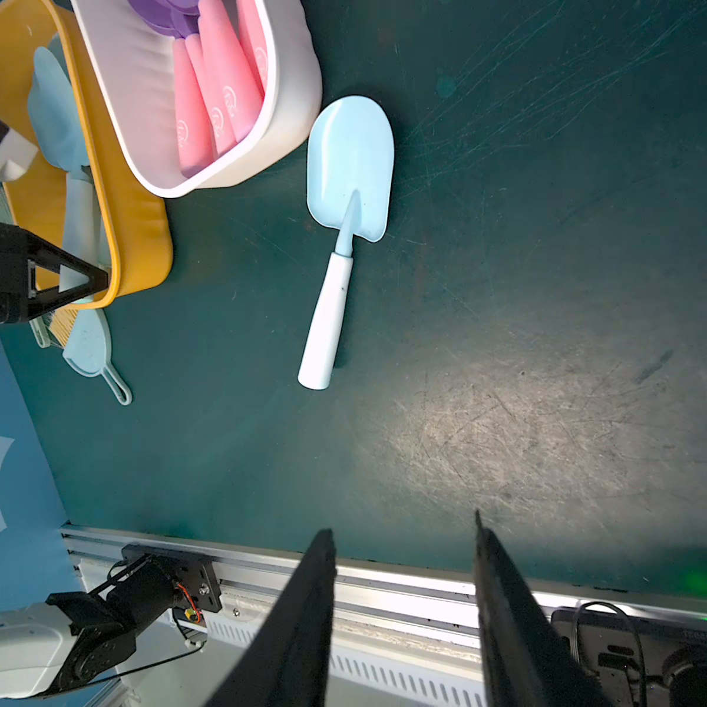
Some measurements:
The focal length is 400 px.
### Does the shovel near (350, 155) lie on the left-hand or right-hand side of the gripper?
For the shovel near (350, 155), it's left.

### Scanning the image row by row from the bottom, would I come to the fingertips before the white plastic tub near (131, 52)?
Yes.

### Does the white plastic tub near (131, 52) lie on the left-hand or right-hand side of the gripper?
For the white plastic tub near (131, 52), it's left.

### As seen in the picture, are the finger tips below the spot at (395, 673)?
No.

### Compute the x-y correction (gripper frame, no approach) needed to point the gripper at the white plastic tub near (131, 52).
The gripper should go 21.8cm left and 13.6cm up.

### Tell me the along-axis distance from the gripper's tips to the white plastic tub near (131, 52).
Around 31.9cm forward.

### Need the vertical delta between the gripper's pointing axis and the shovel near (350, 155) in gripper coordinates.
Approximately 6.9cm up.

